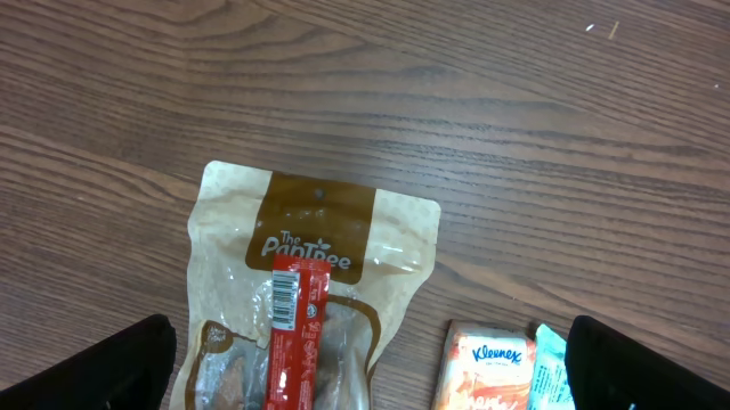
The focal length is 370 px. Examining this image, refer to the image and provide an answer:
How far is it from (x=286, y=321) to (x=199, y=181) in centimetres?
11.0

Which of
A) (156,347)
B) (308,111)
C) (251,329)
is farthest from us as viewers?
(308,111)

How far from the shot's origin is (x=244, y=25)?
9.59 inches

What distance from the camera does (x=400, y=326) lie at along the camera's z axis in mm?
249

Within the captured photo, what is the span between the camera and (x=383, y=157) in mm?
247

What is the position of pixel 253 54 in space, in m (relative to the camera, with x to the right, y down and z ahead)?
(-0.074, -0.100, 0.244)

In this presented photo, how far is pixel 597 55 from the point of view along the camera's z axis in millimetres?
249

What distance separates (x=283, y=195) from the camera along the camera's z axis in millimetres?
236

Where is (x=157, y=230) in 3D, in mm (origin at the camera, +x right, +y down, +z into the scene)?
(-138, 16, 244)

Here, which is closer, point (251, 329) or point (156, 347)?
point (156, 347)

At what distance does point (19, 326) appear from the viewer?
24.3 centimetres

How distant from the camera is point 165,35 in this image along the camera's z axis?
0.795 feet

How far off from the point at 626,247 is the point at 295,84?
250 mm

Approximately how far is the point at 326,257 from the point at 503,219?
0.12 meters

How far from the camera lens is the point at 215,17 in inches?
9.56

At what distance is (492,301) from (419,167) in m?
0.10

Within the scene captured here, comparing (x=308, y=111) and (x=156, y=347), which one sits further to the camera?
(x=308, y=111)

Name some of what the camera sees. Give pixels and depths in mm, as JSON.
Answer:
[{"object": "red stick", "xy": [294, 341], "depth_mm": 210}, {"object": "barcode", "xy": [283, 298], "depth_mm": 212}, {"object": "bag", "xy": [314, 228], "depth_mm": 229}]
